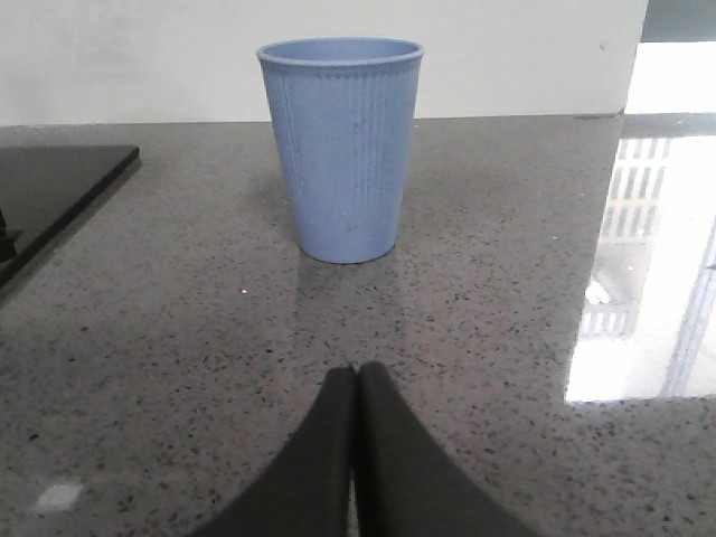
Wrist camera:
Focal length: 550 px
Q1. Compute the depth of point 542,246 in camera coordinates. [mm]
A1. About 315 mm

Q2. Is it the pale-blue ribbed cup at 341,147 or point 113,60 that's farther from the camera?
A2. Point 113,60

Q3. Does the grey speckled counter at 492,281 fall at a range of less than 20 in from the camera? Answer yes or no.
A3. Yes

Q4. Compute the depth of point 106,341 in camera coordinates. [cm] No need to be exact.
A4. About 24 cm

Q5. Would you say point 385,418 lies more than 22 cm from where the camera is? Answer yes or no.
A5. No

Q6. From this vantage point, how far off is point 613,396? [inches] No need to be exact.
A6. About 8 in

